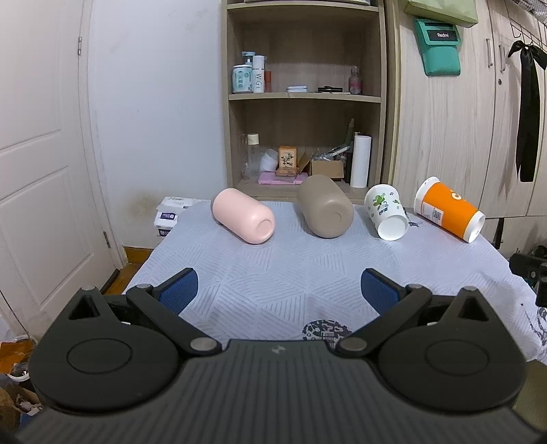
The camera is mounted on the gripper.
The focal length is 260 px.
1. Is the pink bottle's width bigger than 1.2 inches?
yes
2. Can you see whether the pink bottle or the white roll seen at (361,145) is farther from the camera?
the white roll
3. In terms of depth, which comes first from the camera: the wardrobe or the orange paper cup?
the orange paper cup
